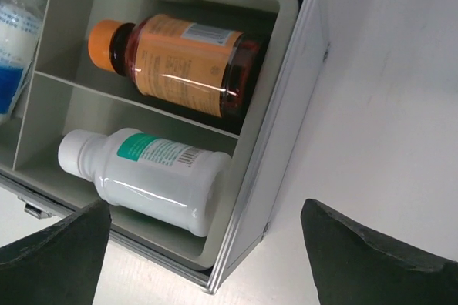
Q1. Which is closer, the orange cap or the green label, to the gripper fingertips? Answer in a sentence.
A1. The green label is the closer one.

